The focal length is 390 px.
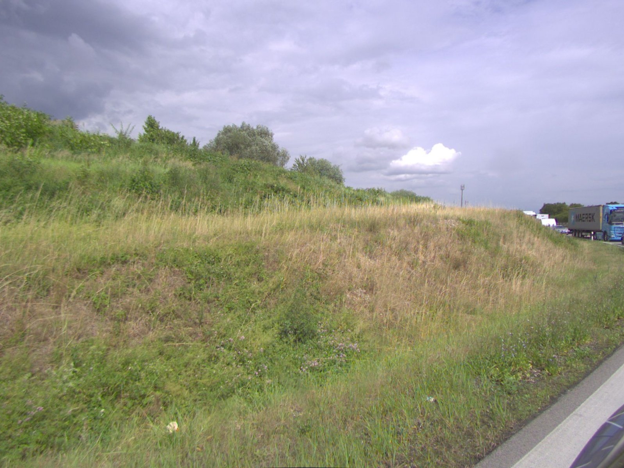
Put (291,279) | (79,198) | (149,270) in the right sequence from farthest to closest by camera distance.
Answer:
(79,198) → (291,279) → (149,270)

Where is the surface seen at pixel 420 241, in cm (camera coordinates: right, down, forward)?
(321, 23, 1151)

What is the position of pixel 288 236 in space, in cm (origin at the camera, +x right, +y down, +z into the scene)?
(-51, 5, 854)

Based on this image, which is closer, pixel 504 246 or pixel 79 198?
pixel 79 198

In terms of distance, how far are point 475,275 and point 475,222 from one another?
5.83 metres

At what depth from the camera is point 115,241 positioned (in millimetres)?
5978

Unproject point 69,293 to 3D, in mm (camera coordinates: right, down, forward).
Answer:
(-3068, 719, 4873)

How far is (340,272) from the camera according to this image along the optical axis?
8.14 metres

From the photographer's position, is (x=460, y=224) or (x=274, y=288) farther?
(x=460, y=224)

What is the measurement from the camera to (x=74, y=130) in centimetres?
1704

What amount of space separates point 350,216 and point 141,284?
792 cm

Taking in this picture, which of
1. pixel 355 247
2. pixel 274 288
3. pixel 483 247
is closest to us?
pixel 274 288

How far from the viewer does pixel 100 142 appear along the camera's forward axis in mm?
17513

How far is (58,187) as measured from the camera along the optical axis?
1055 centimetres

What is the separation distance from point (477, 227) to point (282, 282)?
1086 centimetres

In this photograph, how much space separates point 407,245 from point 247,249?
5177 millimetres

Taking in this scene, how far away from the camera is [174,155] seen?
20.1 m

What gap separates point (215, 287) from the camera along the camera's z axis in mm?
6096

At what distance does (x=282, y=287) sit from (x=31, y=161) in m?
9.22

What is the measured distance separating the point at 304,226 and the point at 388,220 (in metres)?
3.47

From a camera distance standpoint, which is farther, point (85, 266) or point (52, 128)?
point (52, 128)

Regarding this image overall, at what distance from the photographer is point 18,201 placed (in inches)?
370

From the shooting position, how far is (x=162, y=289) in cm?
559
